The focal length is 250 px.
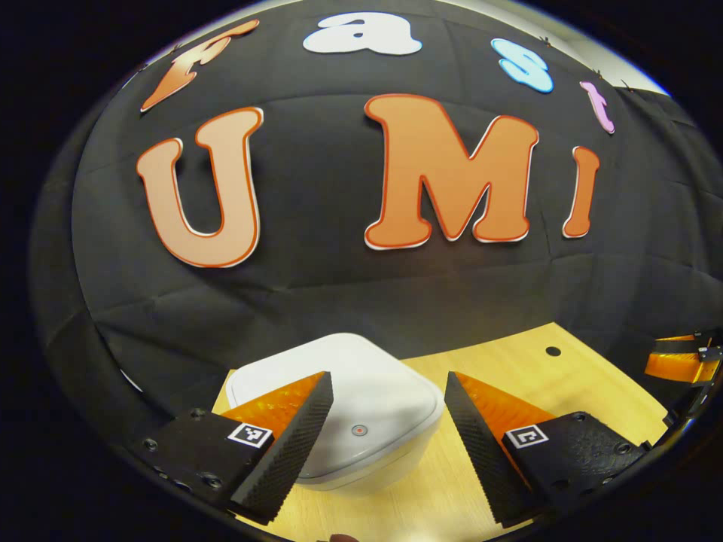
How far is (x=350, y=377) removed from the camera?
256mm

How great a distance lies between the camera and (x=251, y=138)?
29.4 cm

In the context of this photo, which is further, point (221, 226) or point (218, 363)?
point (218, 363)

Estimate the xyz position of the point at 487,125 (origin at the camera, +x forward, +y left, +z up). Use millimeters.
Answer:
(323, -221, 311)

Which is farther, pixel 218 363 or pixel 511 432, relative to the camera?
pixel 218 363

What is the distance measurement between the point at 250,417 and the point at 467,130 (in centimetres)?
49.2

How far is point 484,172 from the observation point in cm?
36.4

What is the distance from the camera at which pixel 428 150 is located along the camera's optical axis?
0.34 metres

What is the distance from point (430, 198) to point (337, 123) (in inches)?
8.31

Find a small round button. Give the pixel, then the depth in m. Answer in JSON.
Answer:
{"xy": [359, 430], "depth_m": 0.180}

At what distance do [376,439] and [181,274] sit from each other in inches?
18.81

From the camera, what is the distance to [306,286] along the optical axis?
1.448ft

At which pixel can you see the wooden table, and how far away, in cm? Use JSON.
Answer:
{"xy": [507, 360], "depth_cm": 56.3}

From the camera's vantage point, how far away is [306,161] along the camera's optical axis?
331 mm

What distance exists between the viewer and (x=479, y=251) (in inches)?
17.88

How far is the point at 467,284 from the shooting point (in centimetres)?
49.6

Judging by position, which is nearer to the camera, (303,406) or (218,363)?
(303,406)

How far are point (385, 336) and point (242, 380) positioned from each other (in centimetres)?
35.8

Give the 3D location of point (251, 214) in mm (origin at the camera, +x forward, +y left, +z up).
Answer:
(350, 177, 102)
